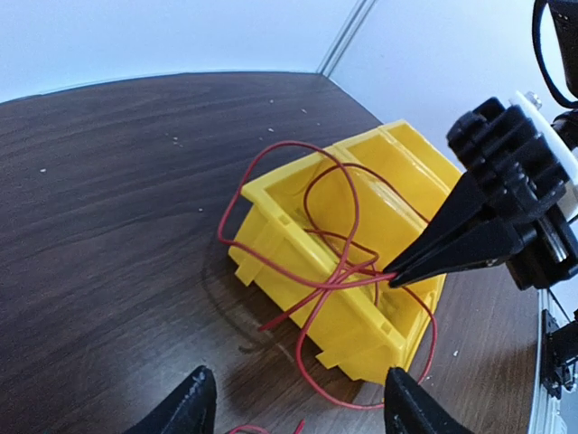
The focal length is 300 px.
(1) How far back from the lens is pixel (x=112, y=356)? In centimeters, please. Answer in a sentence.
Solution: From the viewpoint of this photo, pixel (x=112, y=356) is 15.5 cm away.
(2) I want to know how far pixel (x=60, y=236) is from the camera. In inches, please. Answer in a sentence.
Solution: The estimated depth of pixel (x=60, y=236) from the camera is 7.1 in.
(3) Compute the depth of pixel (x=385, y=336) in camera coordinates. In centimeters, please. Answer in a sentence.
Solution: Pixel (x=385, y=336) has a depth from the camera of 16.4 cm.
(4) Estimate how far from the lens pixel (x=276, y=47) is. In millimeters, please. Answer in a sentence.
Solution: In camera coordinates, pixel (x=276, y=47) has a depth of 523 mm.
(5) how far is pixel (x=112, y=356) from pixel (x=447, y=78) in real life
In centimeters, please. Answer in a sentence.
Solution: Between pixel (x=447, y=78) and pixel (x=112, y=356), the distance is 70.5 cm.
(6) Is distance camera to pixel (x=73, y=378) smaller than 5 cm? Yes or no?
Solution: No
